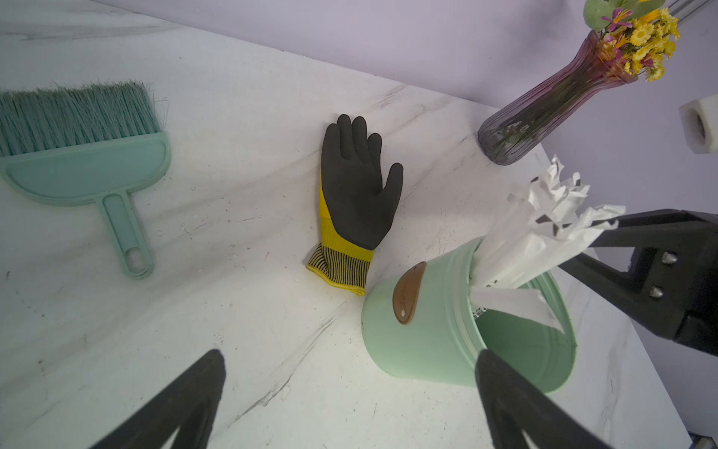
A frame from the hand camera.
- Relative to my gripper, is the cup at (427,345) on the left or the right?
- Right
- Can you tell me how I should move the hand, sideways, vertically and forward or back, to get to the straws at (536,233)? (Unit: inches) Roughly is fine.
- Right 3 in, up 1 in, forward 2 in
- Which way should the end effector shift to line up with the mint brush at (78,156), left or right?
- Left
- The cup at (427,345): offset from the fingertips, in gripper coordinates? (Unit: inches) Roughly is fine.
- Right 2 in, down 3 in, forward 3 in
